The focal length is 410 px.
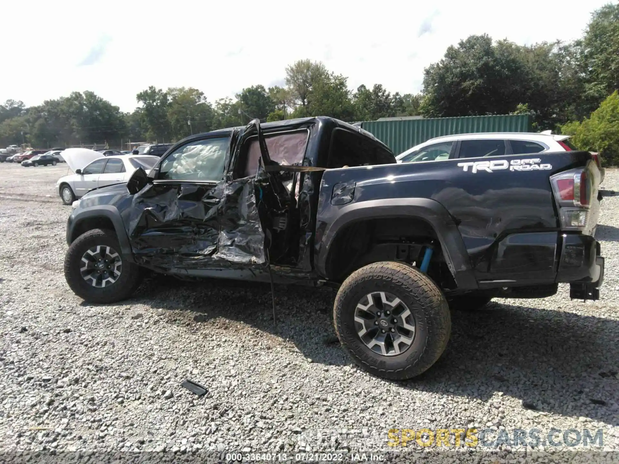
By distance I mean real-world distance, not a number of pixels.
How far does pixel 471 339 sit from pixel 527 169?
1725mm

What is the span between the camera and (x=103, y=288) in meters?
4.71

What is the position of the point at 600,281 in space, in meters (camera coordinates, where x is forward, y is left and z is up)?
(2.88, -2.02, -0.35)

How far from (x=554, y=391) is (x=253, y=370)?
2.20m

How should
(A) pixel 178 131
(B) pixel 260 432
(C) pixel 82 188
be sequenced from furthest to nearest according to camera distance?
(A) pixel 178 131 → (C) pixel 82 188 → (B) pixel 260 432

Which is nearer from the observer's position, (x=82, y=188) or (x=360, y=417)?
(x=360, y=417)

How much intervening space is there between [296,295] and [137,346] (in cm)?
181

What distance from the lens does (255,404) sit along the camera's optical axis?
2.87 meters

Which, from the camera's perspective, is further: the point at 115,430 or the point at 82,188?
the point at 82,188

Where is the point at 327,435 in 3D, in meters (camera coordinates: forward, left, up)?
(2.58, -0.11, -1.26)

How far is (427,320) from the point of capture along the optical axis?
291cm

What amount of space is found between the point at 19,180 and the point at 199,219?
2600 cm

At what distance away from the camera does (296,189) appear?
3.64 m

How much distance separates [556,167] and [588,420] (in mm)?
1616

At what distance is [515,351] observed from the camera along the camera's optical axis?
348 cm

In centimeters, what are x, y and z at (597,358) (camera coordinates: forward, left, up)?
(331, -230, -101)

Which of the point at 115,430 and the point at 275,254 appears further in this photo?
the point at 275,254

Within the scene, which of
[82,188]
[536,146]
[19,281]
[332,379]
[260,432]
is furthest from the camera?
[82,188]

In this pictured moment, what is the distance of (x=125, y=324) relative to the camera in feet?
13.6

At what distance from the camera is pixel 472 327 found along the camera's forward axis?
13.0 ft

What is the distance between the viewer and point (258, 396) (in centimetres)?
296

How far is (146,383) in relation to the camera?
3.13 meters

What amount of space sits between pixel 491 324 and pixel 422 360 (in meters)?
1.41
